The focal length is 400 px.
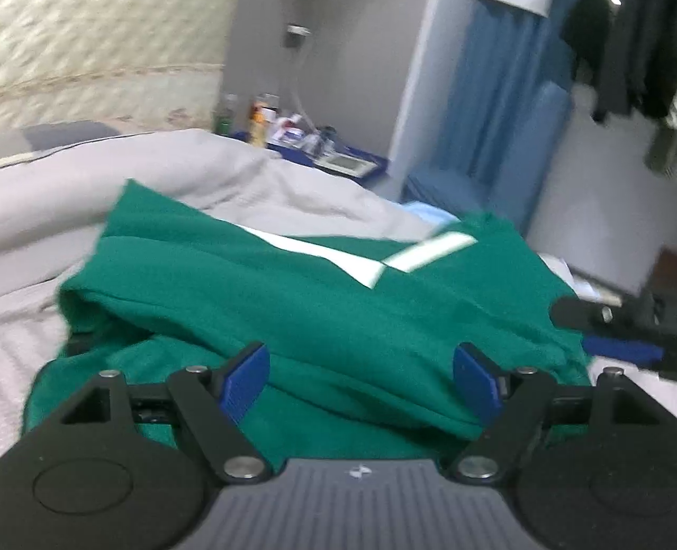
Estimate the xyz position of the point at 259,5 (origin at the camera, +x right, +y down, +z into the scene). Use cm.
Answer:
(-26.1, -81.8, 98.9)

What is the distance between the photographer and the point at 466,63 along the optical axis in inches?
67.83

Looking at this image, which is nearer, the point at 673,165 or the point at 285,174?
the point at 285,174

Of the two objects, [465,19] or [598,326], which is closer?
[598,326]

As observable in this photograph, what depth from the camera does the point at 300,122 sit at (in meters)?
1.32

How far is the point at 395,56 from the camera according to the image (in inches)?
45.96

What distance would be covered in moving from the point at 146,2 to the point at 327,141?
0.76 metres

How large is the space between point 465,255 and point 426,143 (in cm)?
140.8

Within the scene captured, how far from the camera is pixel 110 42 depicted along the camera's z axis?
588 millimetres

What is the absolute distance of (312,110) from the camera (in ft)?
4.37

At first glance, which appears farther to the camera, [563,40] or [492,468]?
[563,40]

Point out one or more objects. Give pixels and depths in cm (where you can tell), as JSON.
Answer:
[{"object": "quilted headboard", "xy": [71, 20]}, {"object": "blue curtain", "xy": [501, 99], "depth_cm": 174.3}, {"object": "green garment", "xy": [310, 296]}, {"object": "cluttered bedside stand", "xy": [305, 137], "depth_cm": 125.0}, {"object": "grey bedspread", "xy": [3, 327]}]

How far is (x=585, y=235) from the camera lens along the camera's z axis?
6.097 ft

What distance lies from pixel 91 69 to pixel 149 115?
0.21 metres

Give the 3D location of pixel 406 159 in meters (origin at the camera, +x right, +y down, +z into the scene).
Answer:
(0.260, -0.452, 1.484)

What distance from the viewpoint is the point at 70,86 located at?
55.9cm

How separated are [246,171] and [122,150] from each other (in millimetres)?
208

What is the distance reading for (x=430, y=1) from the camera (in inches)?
40.67
